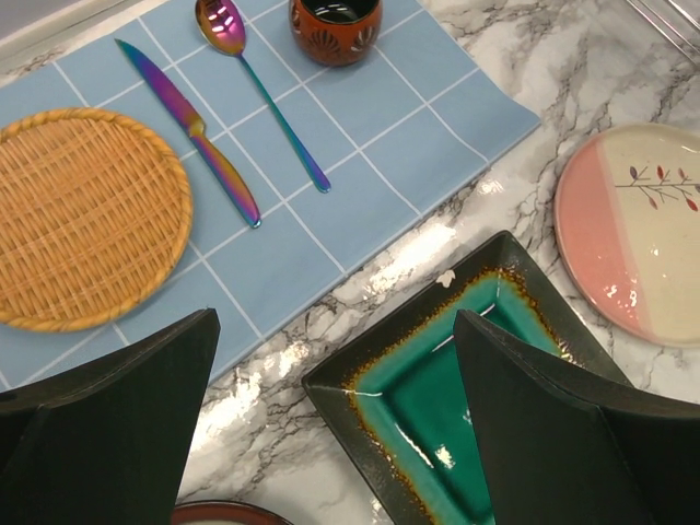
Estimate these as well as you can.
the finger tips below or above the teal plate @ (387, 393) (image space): above
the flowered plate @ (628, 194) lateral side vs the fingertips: right
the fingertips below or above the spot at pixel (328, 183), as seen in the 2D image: below
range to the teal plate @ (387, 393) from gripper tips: 19 centimeters
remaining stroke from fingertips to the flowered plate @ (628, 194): 22 centimeters
